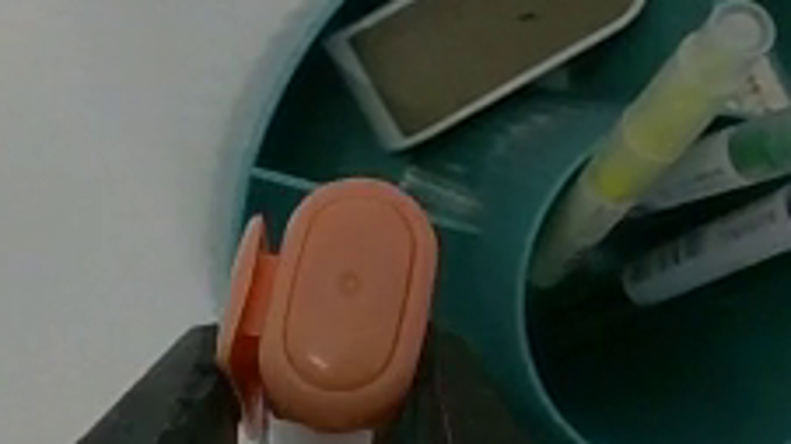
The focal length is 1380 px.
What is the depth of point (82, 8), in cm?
31.5
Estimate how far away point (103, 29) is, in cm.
31.6
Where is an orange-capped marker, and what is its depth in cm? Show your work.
Location: (323, 326)
Edge pixels: (217, 342), (408, 386)
Apparent size = √((408 - 217)² + (386 - 342)²) = 196 px
Actual size ≈ 1.8 cm
Depth = focal length × actual size / apparent size = 1380 × 1.8 / 196 = 12.7 cm
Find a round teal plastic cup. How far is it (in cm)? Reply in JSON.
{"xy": [768, 421], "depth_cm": 23.3}
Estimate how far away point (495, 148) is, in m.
0.257
